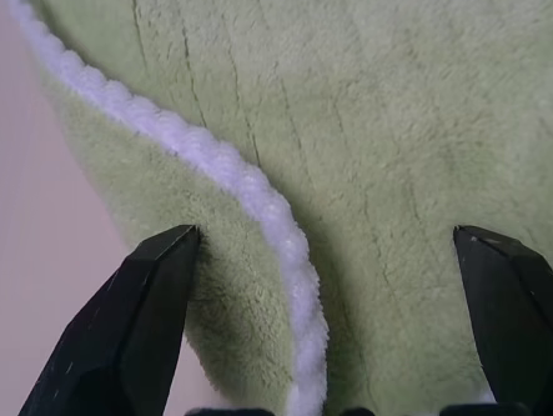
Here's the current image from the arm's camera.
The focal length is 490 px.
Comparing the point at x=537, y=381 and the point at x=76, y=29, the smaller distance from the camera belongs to the point at x=537, y=381.
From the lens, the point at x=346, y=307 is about 13.8 cm away.
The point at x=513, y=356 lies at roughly 9.5 cm from the camera.
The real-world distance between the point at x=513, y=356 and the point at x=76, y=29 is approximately 16.2 cm.
